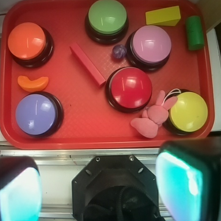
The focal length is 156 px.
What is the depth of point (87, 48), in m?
0.303
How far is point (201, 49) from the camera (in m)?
0.296
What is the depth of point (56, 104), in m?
0.278
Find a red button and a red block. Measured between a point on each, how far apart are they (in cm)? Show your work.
Red button: pixel (128, 88), depth ≈ 26.7 cm
Red block: pixel (87, 64), depth ≈ 28.0 cm
Difference in the image plane ≈ 8.5 cm
Depth difference = 28.0 - 26.7 = 1.3 cm
Straight-line distance = √(difference in the image plane² + depth difference²) = √(8.5² + 1.3²) = 8.6 cm
